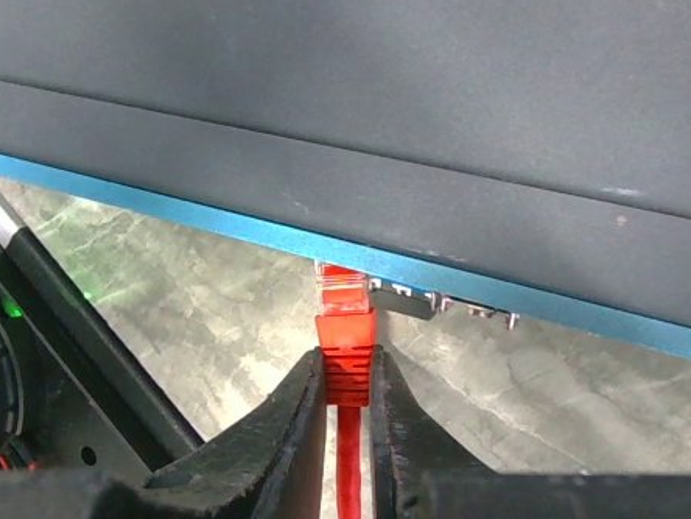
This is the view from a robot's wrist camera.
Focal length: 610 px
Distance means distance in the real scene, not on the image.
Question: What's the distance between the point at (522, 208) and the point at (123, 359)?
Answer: They're about 0.136 meters apart.

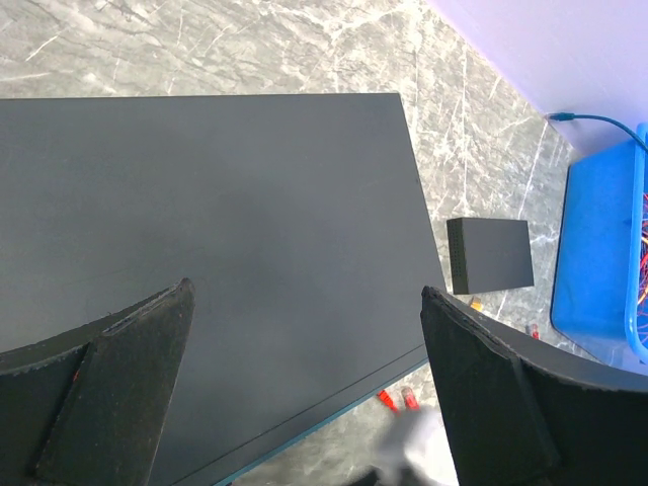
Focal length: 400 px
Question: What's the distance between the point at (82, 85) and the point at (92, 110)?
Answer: They're about 0.059 meters apart.

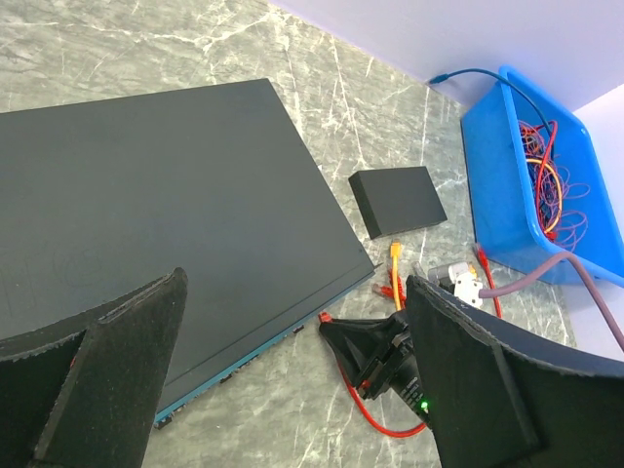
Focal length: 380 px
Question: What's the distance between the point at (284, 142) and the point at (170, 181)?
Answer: They're about 0.155 meters apart.

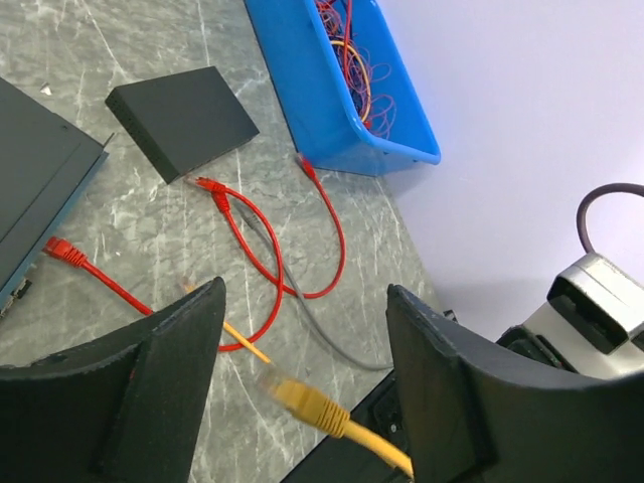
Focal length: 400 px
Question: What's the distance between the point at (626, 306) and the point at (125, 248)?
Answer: They're about 0.360 meters apart.

